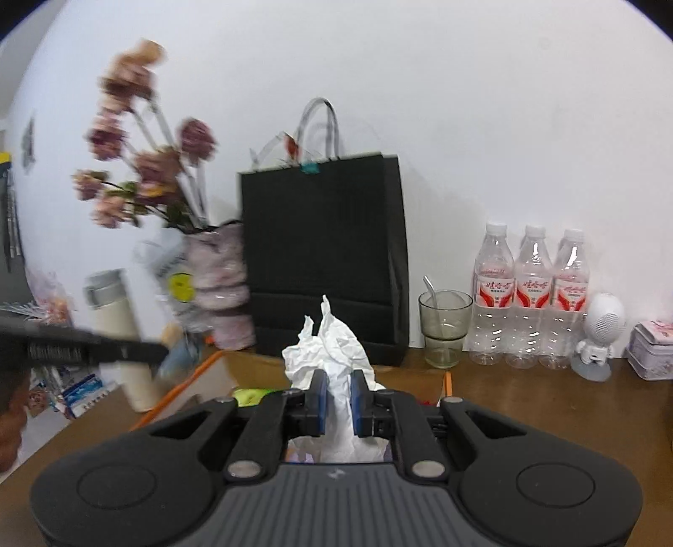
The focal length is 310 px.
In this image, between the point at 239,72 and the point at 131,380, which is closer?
the point at 131,380

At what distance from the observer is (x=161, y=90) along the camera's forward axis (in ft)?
1.752

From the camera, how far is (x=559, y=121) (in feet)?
1.049

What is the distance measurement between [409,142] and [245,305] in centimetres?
40.8

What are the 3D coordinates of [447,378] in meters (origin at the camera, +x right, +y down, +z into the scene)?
(0.127, 0.086, 0.340)

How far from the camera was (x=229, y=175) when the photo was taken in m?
0.566

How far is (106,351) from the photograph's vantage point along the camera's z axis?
154 mm

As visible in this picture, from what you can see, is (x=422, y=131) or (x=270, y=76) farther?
(x=270, y=76)

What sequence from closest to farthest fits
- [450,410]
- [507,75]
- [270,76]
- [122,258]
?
[450,410] → [507,75] → [270,76] → [122,258]

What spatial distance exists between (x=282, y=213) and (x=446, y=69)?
0.346m

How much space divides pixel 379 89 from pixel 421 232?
245 mm

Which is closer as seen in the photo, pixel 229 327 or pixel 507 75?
pixel 507 75

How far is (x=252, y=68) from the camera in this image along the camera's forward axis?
0.454 metres

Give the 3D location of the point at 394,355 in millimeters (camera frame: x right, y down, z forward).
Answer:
(84, 76, 449)

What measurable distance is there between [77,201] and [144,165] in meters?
0.890

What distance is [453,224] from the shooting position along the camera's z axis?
1.499 ft

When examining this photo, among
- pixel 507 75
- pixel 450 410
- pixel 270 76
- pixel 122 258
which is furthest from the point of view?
pixel 122 258

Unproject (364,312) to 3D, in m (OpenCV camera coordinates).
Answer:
(0.038, 0.013, 0.444)

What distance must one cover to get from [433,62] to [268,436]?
0.519 m

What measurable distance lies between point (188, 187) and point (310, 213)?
24.2cm

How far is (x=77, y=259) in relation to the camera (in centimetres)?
100.1

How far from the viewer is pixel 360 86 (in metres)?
0.413

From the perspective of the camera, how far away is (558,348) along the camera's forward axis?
417 mm
